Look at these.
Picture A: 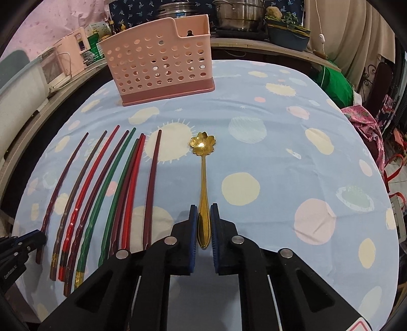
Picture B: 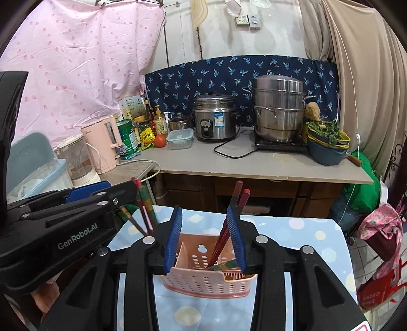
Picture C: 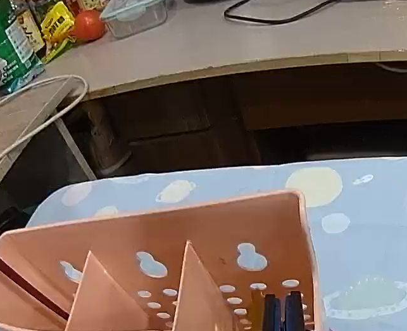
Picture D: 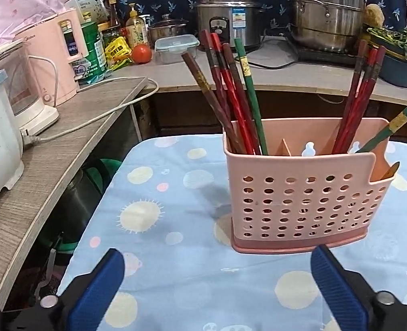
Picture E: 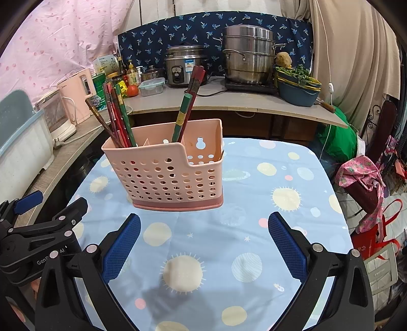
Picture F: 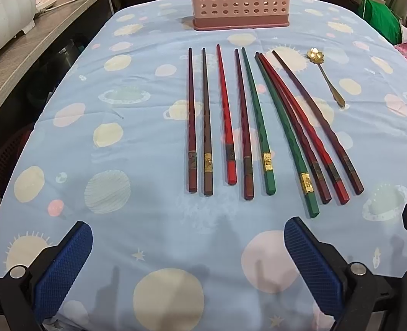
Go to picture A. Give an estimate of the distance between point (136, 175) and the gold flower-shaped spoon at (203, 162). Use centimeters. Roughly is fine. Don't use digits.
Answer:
seven centimetres
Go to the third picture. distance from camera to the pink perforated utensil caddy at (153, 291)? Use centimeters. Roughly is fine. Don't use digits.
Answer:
twenty-three centimetres
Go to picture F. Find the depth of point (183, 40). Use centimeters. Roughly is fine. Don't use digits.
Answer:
thirty-five centimetres
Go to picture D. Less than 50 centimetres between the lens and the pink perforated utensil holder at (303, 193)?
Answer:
yes
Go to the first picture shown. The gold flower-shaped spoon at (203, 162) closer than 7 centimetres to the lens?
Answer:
no
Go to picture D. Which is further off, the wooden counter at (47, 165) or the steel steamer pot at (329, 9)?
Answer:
the steel steamer pot
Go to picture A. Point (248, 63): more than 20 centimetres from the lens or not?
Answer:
yes
